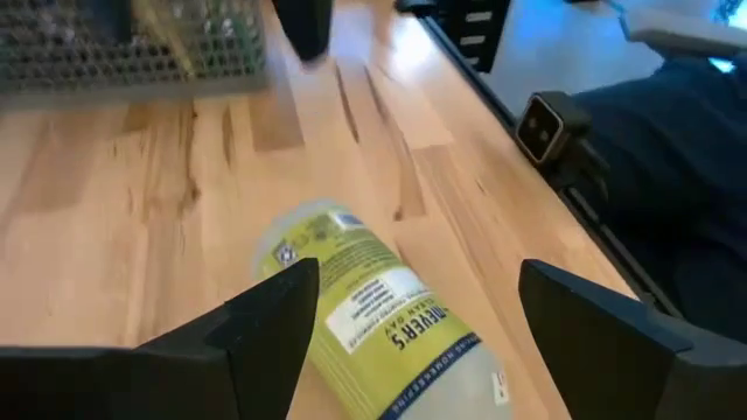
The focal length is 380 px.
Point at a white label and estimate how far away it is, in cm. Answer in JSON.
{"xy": [388, 292], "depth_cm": 18.2}
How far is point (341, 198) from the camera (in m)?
0.306
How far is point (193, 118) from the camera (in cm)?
35.9
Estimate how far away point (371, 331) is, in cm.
16.7
